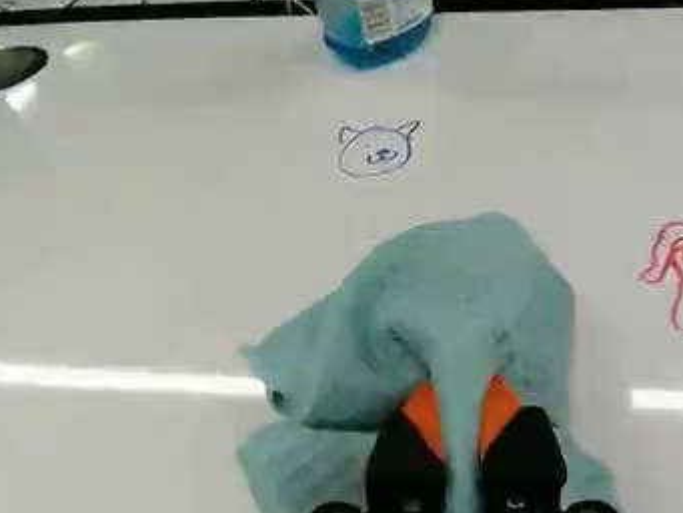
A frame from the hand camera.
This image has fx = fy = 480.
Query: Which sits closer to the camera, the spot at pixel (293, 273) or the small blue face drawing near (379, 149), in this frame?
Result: the spot at pixel (293, 273)
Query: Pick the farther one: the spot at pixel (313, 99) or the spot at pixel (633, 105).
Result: the spot at pixel (313, 99)
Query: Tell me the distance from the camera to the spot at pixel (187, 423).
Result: 26.0 centimetres
